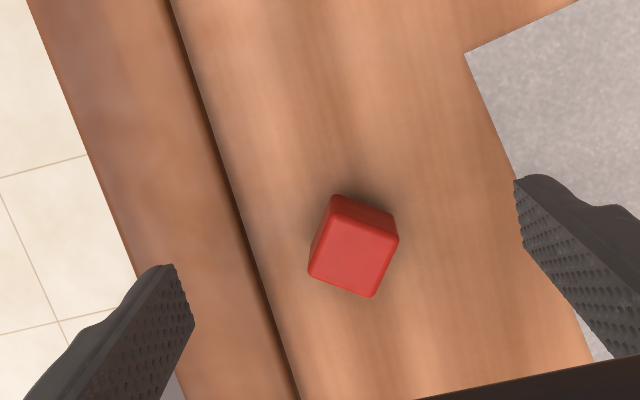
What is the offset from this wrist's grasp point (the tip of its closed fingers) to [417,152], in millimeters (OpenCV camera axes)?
(30, -37, 41)

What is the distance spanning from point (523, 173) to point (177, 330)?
143 mm

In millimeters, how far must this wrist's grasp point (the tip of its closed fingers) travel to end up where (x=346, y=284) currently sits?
32

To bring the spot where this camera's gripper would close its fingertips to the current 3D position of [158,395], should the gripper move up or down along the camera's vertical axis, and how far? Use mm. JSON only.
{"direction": "down", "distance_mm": 35}

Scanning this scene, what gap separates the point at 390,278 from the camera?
0.796ft

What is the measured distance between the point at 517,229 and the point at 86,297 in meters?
1.030

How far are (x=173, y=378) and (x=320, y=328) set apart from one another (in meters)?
0.684

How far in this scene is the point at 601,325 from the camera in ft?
0.409

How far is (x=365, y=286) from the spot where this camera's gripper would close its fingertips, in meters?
0.033

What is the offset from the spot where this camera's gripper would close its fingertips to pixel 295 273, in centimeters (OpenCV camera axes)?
(-1.9, 1.3, 5.9)

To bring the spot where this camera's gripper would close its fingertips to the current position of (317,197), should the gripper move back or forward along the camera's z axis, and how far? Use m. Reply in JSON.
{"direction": "forward", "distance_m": 0.048}

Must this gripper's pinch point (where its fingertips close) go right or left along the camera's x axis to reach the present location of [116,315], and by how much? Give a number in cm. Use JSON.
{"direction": "left", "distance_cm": 6.4}

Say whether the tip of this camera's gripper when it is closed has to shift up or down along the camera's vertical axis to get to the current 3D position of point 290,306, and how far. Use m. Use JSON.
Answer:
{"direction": "down", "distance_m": 0.028}

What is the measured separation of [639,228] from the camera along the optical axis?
12.2 cm

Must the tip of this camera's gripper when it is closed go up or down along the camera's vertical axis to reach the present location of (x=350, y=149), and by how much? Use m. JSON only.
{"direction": "up", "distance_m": 0.038}

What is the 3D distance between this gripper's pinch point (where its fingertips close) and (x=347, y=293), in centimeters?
6.5

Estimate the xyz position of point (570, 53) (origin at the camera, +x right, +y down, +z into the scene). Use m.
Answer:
(0.093, -0.054, 0.211)

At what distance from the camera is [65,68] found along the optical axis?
0.213 m

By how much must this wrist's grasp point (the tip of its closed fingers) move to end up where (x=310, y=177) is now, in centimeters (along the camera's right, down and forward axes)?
(-1.2, -2.7, 4.6)

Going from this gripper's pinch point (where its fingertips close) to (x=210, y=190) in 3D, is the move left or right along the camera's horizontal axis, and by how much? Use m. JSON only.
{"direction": "left", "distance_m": 0.052}
